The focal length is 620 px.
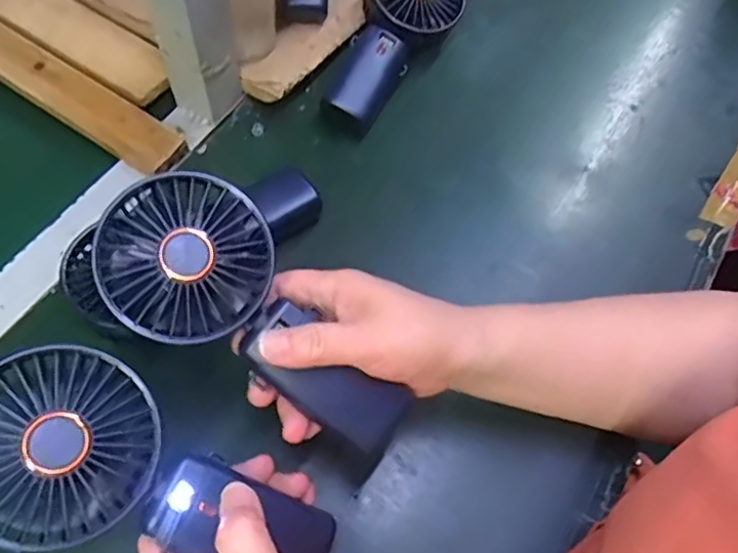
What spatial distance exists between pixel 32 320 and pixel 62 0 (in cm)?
31.5

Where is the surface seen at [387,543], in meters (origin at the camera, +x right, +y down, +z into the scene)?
(0.012, 0.163, 0.376)

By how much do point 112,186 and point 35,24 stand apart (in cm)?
20.3

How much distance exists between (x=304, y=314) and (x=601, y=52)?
0.402 metres

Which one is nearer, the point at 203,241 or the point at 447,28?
the point at 203,241

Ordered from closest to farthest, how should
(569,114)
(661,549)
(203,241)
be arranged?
(661,549) < (203,241) < (569,114)

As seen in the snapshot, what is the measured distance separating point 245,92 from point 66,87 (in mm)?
146

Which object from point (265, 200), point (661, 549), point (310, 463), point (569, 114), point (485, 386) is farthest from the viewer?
point (569, 114)

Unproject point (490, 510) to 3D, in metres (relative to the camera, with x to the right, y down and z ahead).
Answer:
(0.076, 0.147, 0.386)

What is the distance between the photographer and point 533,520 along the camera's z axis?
1.259 ft

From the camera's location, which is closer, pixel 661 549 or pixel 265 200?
pixel 661 549

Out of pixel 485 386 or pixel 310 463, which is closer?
pixel 485 386

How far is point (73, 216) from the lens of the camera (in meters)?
0.467

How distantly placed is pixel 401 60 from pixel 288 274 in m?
0.276

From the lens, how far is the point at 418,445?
1.295 feet

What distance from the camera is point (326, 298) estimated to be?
1.097 feet

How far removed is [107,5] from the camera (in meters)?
0.557

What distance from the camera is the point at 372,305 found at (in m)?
0.323

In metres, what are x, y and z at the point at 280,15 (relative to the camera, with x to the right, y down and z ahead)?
(-0.075, -0.221, 0.522)

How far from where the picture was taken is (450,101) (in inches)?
20.92

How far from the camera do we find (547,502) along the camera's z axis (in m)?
0.385

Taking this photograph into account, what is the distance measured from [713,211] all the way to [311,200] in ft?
1.081

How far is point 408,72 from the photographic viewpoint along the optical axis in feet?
1.780
